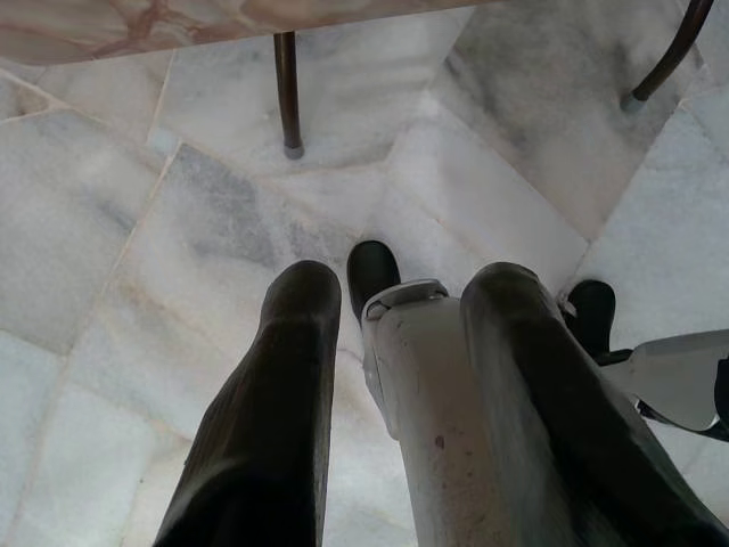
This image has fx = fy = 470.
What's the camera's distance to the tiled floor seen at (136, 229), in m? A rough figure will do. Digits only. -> 0.63
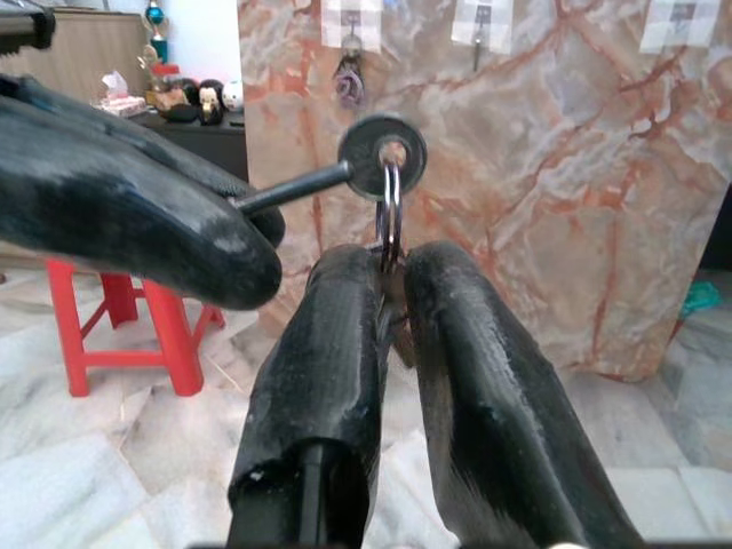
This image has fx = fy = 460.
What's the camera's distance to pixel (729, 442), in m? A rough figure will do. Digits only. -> 1.13
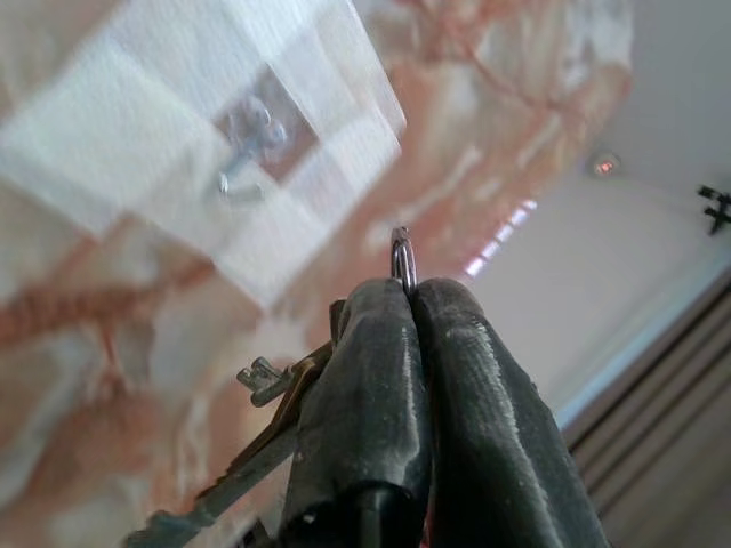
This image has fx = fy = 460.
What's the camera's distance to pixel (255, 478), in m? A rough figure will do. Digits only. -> 0.11
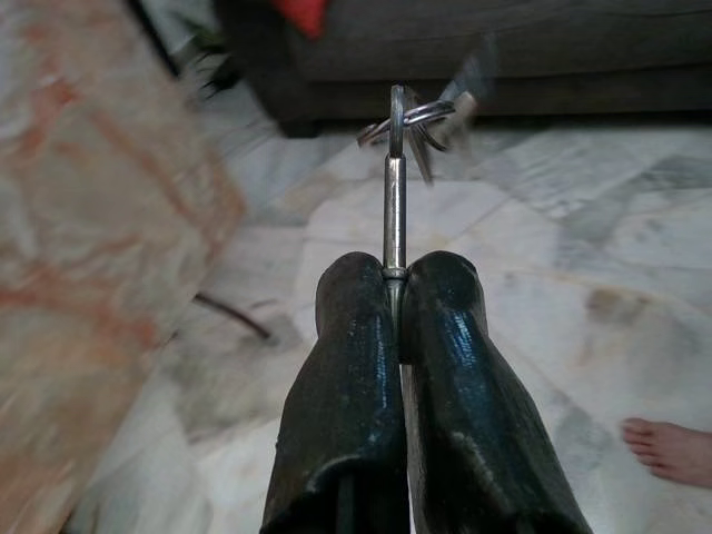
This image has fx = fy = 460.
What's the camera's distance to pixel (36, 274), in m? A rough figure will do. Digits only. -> 0.60
